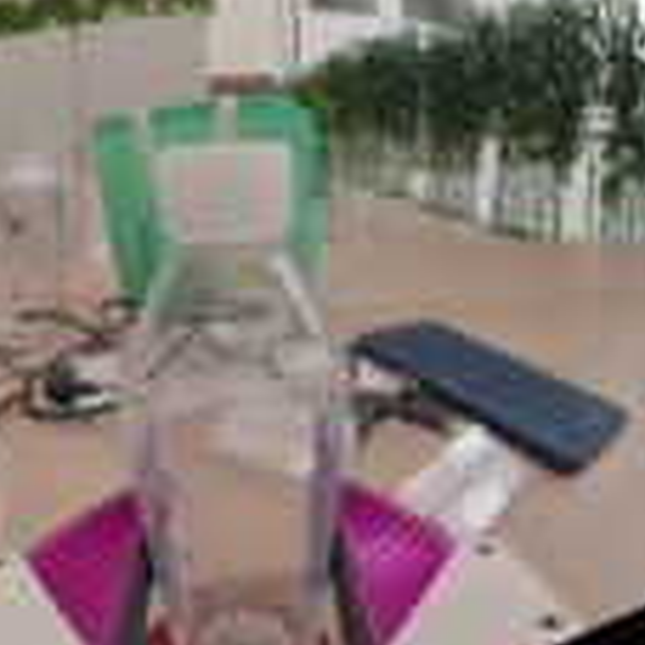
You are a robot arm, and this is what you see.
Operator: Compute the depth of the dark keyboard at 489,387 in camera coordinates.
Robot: 0.423 metres
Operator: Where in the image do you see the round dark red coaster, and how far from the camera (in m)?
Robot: I don't see the round dark red coaster anywhere in the frame.
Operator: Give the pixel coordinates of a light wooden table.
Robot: 625,325
